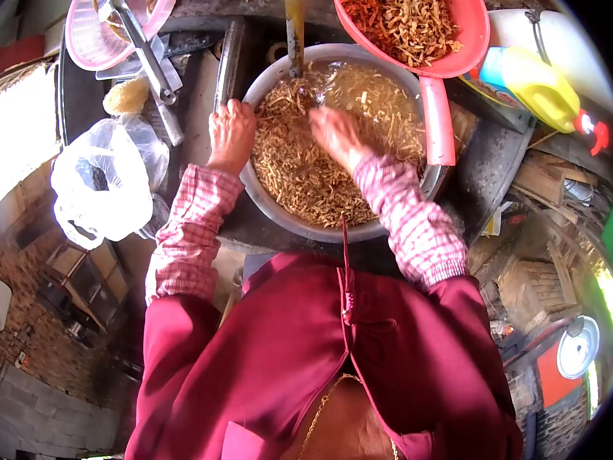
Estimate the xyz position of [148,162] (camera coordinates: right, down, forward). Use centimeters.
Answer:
(-32.0, -14.4, 39.5)

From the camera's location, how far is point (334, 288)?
25.7 cm

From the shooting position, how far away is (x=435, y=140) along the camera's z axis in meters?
0.230

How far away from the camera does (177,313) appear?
0.244 m

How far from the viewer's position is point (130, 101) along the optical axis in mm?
327

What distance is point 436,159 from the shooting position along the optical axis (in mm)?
235

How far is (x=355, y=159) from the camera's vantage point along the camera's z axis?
36.8cm

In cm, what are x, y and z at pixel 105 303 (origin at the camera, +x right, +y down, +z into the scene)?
(-153.5, 56.9, 127.2)

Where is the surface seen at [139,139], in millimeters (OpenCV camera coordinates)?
(-339, -194, 376)

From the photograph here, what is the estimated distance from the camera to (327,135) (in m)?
0.374

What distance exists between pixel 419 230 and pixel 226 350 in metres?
0.269

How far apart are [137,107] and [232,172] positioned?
0.296 m

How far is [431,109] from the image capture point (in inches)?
8.72

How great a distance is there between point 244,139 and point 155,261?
0.227 m

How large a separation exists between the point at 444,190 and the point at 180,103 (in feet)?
2.183

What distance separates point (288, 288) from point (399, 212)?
0.613 feet

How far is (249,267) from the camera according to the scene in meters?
0.525
